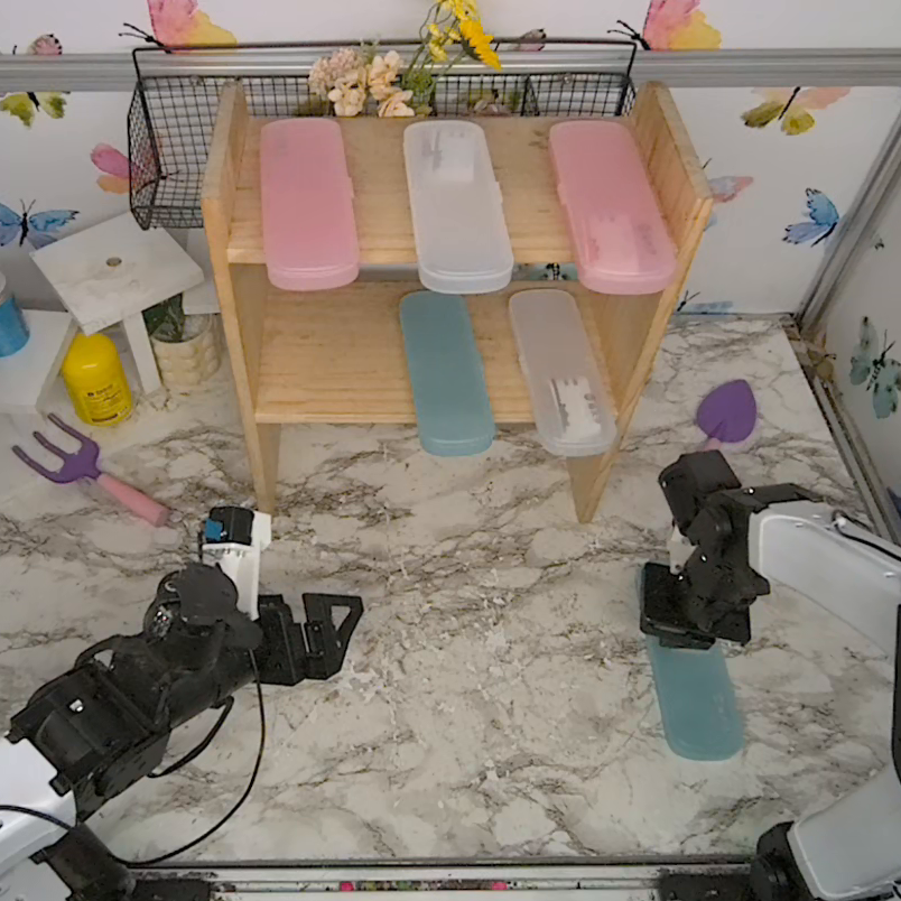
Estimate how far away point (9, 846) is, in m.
0.501
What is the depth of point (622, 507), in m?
1.036
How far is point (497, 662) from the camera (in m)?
0.911
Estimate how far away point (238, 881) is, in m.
0.779
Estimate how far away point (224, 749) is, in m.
0.855
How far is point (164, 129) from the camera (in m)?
0.992
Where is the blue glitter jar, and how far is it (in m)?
(0, 326), 0.962 m
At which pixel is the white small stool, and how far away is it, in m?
(113, 271), 0.973 m
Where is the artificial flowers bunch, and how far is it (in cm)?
(352, 83), 83.9 cm
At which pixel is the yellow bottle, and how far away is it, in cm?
(95, 384), 103.5 cm
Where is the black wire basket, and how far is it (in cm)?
(175, 94), 95.8 cm
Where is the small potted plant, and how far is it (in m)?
(186, 346), 1.084 m
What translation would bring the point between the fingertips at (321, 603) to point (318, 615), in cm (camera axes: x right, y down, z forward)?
0.4, -1.4, -9.8
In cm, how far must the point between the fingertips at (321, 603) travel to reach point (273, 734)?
18.6
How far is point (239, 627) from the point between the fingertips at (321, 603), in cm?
19.1
